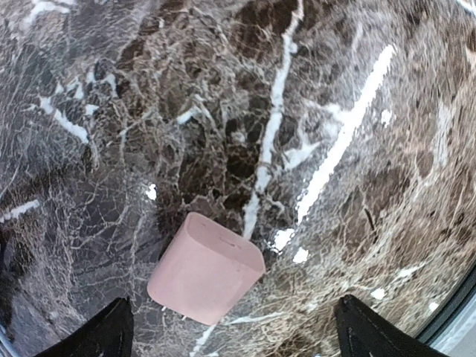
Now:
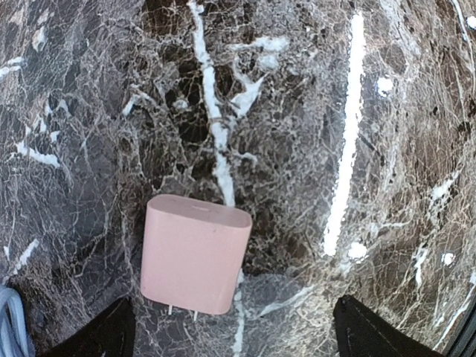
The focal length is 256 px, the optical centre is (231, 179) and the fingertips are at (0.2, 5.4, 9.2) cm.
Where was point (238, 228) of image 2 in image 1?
[255, 271]
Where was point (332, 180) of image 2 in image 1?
[333, 243]
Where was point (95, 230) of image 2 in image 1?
[108, 216]
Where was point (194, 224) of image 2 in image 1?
[224, 261]
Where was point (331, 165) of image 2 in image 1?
[337, 232]
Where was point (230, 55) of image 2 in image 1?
[301, 109]
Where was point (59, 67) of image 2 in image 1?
[118, 35]
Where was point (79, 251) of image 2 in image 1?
[83, 228]
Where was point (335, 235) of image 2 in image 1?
[316, 282]
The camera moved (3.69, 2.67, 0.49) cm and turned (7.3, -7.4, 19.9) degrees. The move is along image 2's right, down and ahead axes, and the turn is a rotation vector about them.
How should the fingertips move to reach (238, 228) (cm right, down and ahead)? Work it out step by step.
Match in image 1: (255, 271)
Lens distortion: small
Without the rotation = (255, 271) rotated by (-7.3, 7.4, -19.9) degrees = (329, 291)
Disparity in x = 329 − 238 = 91 px
Pixels from centre = 329 − 231 = 98 px
Depth = (focal length × move right − pixels from centre × move ahead) ÷ disparity = (256 × 3.69 − 98 × 0.49) ÷ 91 = (944.64 − 48.02) ÷ 91 = 896.62 ÷ 91 = 9.9 cm
Right of the camera = (x − centre x) × depth ÷ focal length = (238 − 231) × 9.9 ÷ 256 = 0.3 cm
Down from the camera = (y − centre y) × depth ÷ focal length = (228 − 179) × 9.9 ÷ 256 = 1.9 cm
Offset = (right, down, depth) − fingertips = (0.3, 1.9, 9.9) − (0.2, 5.4, 9.2) = (0.1, -3.5, 0.7) cm
Is that point where the fingertips would close? no
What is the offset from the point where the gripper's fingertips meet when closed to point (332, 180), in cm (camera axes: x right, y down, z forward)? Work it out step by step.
Match in image 1: (333, 243)
Lens distortion: too large to triangulate
Estimated depth ≈ 11.5 cm
Right of the camera ≈ 4.8 cm
Down from the camera ≈ 0.1 cm
Offset = (right, down, depth) − fingertips = (4.8, 0.1, 11.5) − (0.2, 5.4, 9.2) = (4.6, -5.3, 2.3) cm
Is that point where the fingertips would close? no
